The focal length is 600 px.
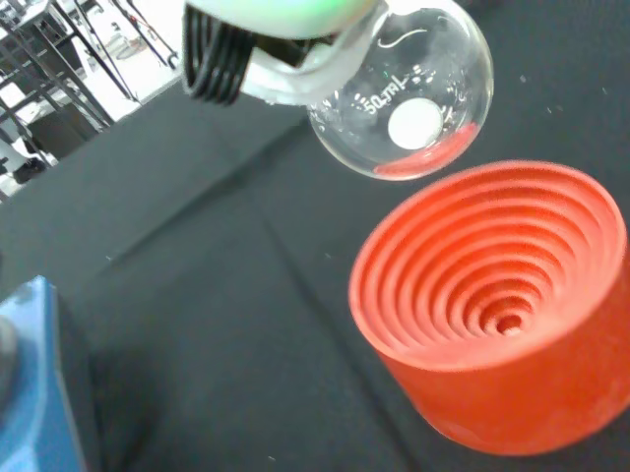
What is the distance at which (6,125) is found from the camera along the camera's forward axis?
2731 millimetres

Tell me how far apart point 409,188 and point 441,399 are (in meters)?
0.167

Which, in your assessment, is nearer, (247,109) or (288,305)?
(288,305)

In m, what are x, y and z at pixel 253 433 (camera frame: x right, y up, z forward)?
(-0.028, -0.086, 0.263)

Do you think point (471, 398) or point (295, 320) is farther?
point (295, 320)

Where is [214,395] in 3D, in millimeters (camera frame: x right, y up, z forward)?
(-50, -77, 292)

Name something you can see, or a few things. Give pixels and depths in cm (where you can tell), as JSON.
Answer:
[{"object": "red ribbed stand", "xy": [496, 305], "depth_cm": 23.3}, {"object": "round-bottom flask", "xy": [409, 103]}, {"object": "hotplate stirrer", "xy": [34, 393], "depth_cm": 26.7}]

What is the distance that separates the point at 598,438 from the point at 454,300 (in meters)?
0.068

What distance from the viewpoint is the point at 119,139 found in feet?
2.165

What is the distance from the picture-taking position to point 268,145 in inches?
18.47

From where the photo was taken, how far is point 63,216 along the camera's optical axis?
1.850ft

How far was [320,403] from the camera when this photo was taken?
257 millimetres

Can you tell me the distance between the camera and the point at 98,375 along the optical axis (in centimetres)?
35.1

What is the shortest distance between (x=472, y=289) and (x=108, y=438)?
0.198m

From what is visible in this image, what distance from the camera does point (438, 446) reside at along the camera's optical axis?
218 millimetres

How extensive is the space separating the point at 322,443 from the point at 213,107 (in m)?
0.420

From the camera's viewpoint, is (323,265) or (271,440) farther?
(323,265)

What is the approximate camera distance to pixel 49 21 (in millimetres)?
2753
